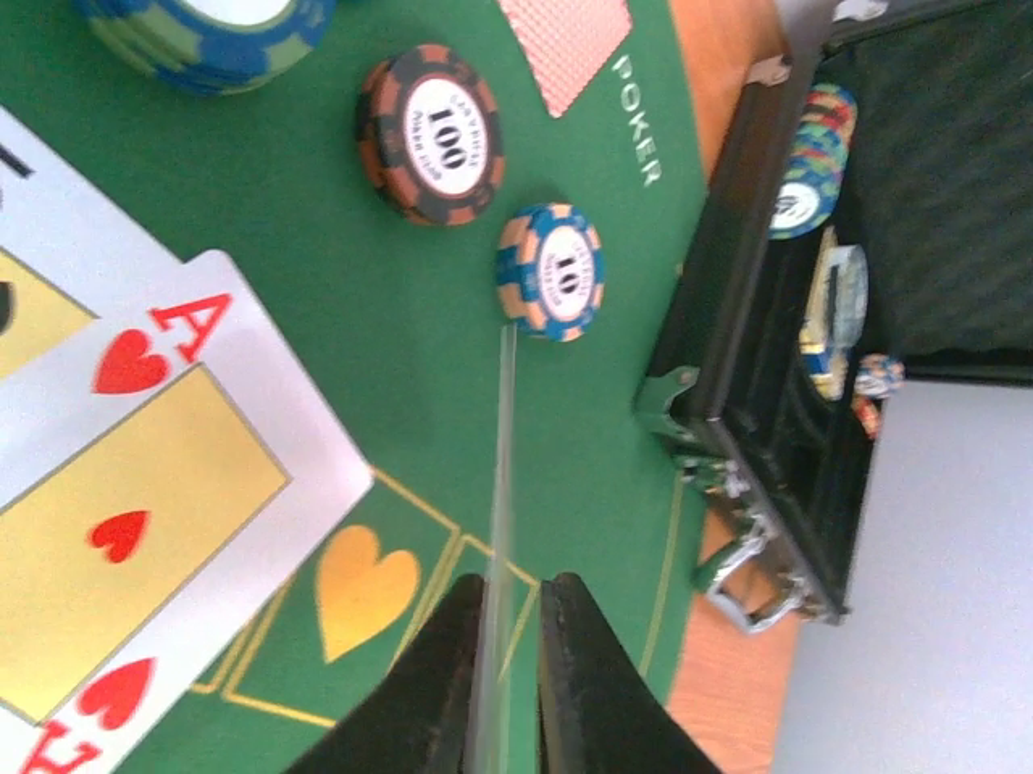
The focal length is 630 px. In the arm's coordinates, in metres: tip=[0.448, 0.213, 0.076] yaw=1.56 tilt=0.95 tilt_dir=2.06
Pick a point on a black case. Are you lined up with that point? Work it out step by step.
Black case: at (933, 202)
Spot straight below the gripper: (298, 533)
Gap right in the image ≈ 0.361 m
Gap up in the image ≈ 0.129 m
Image right, in the arm's axes = (cos(yaw), sin(yaw)) = (cos(1.56), sin(1.56)) = (0.011, 1.000)
Image up, in the arm's axes = (-sin(yaw), cos(yaw)) = (-1.000, 0.011)
Move = gap right × image right + gap up × image up = 0.361 × (0.011, 1.000) + 0.129 × (-1.000, 0.011) = (-0.125, 0.362) m
New position = tip + move = (0.448, 0.213) + (-0.125, 0.362) = (0.323, 0.575) m
Distance to move = √((-0.125)² + 0.362²) = 0.383 m
Lined up (within 0.02 m)? 0.383 ≥ 0.02, so no
